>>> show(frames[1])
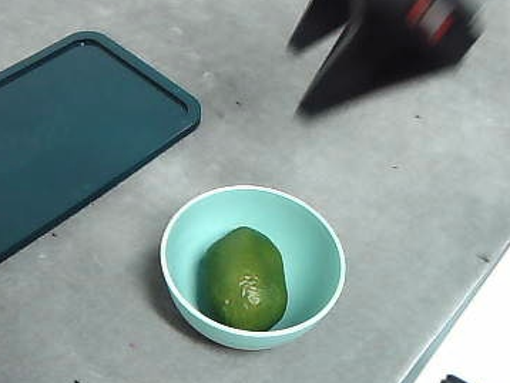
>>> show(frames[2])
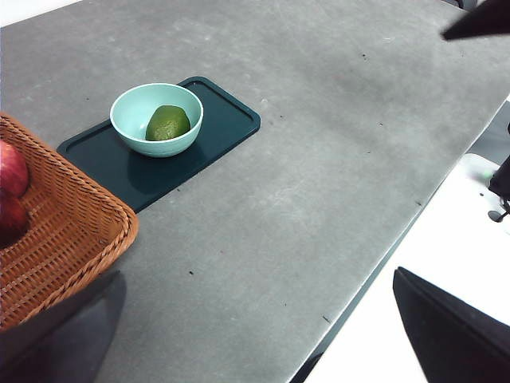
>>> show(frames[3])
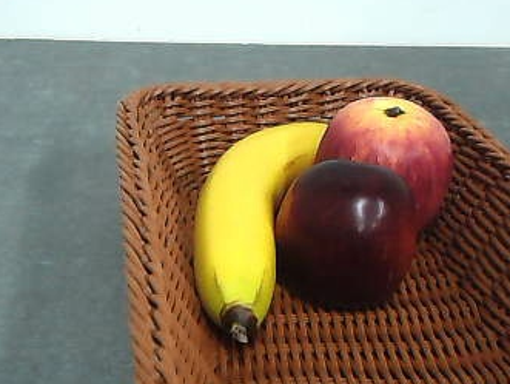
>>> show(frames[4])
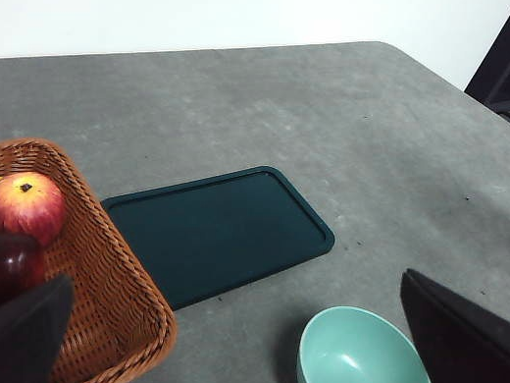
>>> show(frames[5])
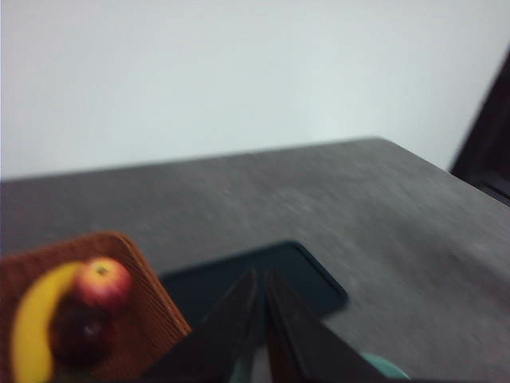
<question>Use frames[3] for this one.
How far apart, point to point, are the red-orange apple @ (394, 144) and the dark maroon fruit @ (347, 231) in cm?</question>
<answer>6.4</answer>
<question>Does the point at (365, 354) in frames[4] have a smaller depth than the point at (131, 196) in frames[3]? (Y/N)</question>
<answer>N</answer>
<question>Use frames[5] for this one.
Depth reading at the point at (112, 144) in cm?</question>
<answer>77.3</answer>
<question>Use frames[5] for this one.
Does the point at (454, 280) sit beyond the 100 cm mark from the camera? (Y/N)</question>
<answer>N</answer>
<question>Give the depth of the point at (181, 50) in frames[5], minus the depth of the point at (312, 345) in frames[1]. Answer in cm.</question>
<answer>30.1</answer>
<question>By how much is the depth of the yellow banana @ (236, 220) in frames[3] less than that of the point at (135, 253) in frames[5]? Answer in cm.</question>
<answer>17.7</answer>
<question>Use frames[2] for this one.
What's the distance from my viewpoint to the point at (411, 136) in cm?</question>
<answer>58.7</answer>
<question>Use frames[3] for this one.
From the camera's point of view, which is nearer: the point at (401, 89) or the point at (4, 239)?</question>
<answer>point at (4, 239)</answer>
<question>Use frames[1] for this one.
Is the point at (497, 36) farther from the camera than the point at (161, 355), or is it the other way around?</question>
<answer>point at (497, 36)</answer>
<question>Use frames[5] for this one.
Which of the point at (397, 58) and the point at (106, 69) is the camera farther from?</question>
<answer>point at (397, 58)</answer>
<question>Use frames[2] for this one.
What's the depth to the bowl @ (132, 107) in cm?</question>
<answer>51.7</answer>
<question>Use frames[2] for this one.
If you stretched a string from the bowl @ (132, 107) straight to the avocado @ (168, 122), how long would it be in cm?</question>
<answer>5.9</answer>
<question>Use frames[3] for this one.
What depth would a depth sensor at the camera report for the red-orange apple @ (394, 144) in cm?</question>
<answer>34.7</answer>
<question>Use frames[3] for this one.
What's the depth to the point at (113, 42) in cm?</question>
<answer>72.2</answer>
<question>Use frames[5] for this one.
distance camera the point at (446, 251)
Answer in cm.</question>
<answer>74.3</answer>
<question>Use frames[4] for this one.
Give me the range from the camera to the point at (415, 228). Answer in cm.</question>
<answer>65.0</answer>
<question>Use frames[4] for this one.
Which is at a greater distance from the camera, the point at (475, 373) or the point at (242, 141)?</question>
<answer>point at (242, 141)</answer>
